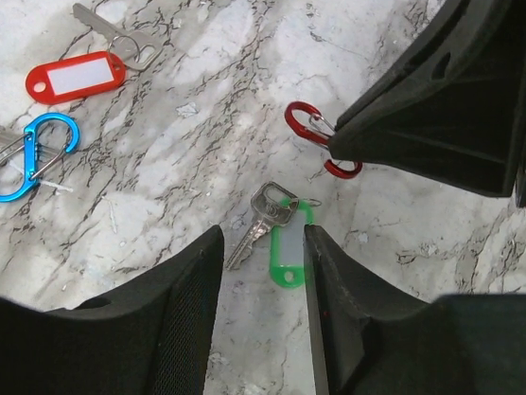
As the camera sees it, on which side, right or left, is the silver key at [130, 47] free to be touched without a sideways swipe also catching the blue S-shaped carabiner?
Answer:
right
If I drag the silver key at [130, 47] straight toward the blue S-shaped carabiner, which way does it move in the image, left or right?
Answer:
left
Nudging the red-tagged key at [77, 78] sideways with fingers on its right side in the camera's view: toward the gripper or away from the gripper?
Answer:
away from the gripper
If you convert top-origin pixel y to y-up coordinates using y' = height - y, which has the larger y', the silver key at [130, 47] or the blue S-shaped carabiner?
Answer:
the silver key
